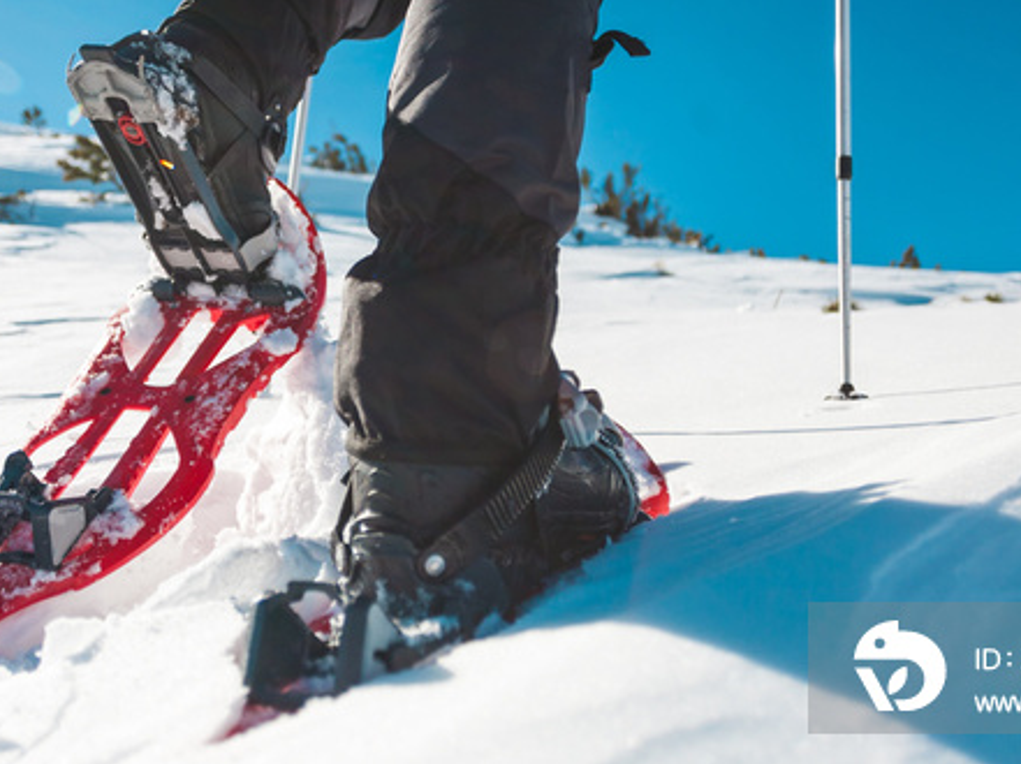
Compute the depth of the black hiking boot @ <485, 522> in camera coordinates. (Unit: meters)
I'd say 0.783 m.
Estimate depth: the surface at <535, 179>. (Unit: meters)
It's roughly 0.801 m from the lens.
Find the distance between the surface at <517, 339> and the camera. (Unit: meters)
About 0.800 m.
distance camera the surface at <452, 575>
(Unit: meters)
Depth: 0.760 m.
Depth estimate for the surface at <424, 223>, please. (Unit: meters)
0.812 m, roughly.
